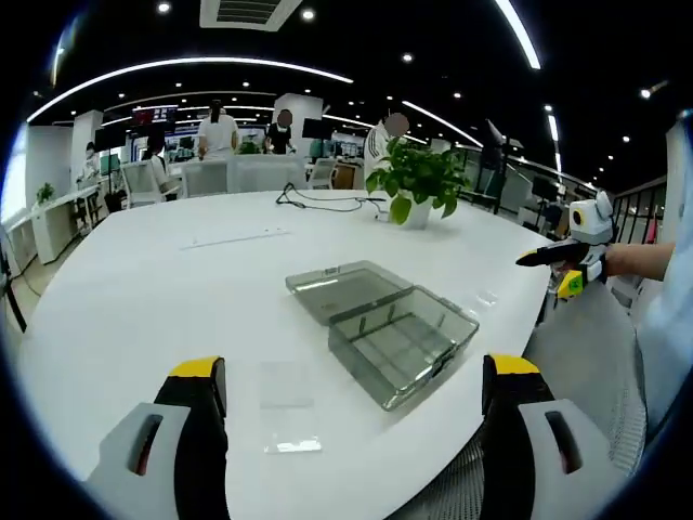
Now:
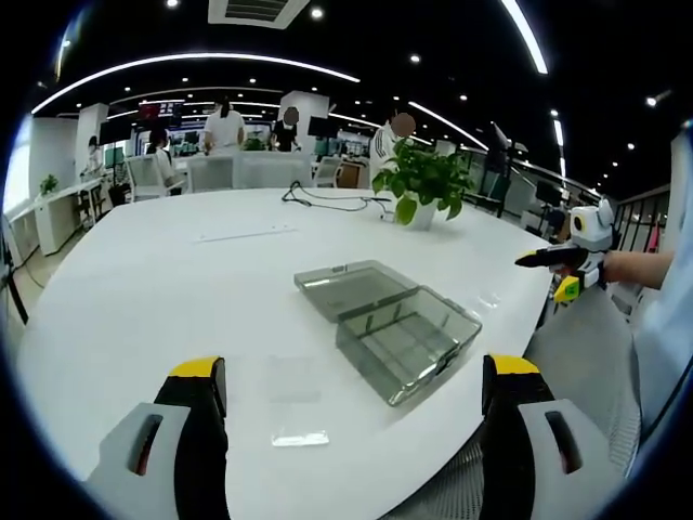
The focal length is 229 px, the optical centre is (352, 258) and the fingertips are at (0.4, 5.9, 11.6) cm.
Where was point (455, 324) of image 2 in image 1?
[451, 324]
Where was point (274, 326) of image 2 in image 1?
[266, 331]
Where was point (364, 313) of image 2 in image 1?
[356, 315]
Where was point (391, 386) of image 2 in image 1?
[384, 391]
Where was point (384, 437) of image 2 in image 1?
[380, 442]
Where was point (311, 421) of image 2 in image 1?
[305, 427]
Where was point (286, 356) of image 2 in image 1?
[278, 361]
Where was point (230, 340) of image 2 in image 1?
[223, 344]
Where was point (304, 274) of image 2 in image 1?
[296, 277]
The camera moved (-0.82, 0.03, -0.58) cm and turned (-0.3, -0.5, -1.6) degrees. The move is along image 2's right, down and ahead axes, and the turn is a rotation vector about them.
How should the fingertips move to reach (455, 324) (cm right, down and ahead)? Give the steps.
Match in image 1: (451, 324)
Lens distortion: small
Without the rotation = (451, 324) rotated by (0.3, 0.5, 1.6) degrees = (451, 326)
Parallax in x = 451 - 455 = -4 px, too small to triangulate
Depth: about 29.1 cm
Right of the camera: about 14.6 cm
Down from the camera: about 9.4 cm
Offset = (right, down, depth) - fingertips = (14.6, 9.4, 29.1) - (0.4, 5.9, 11.6) = (14.2, 3.5, 17.5) cm
Is that point where the fingertips would close? no
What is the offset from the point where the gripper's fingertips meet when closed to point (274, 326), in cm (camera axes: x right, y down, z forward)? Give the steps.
Match in image 1: (266, 331)
Lens distortion: small
Without the rotation = (266, 331) rotated by (0.3, 0.5, 1.6) degrees = (266, 327)
Parallax in x = 266 - 274 = -8 px, too small to triangulate
Depth: about 27.4 cm
Right of the camera: about -10.1 cm
Down from the camera: about 8.8 cm
Offset = (right, down, depth) - fingertips = (-10.1, 8.8, 27.4) - (0.4, 5.9, 11.6) = (-10.5, 2.9, 15.8) cm
Is that point where the fingertips would close? no
